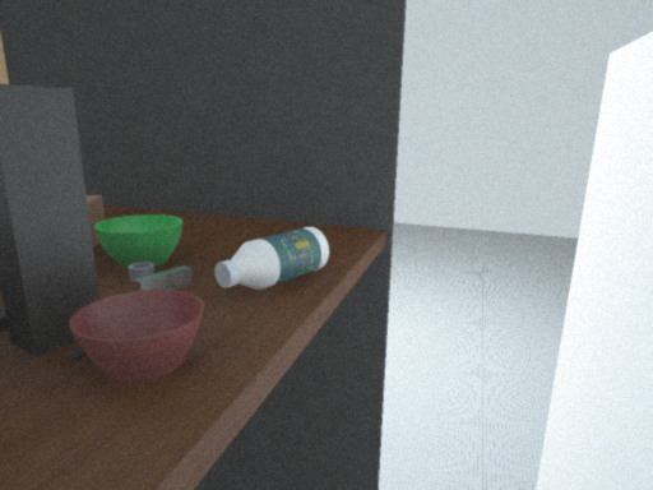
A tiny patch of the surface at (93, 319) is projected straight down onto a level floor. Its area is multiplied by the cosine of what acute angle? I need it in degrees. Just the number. 70
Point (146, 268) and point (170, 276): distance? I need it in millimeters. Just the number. 46
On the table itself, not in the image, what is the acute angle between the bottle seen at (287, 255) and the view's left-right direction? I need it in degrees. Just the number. 50
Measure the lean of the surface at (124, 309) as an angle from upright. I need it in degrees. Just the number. 21
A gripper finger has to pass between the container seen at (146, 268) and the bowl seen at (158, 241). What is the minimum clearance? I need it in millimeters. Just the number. 14
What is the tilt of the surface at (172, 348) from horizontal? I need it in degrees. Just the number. 67
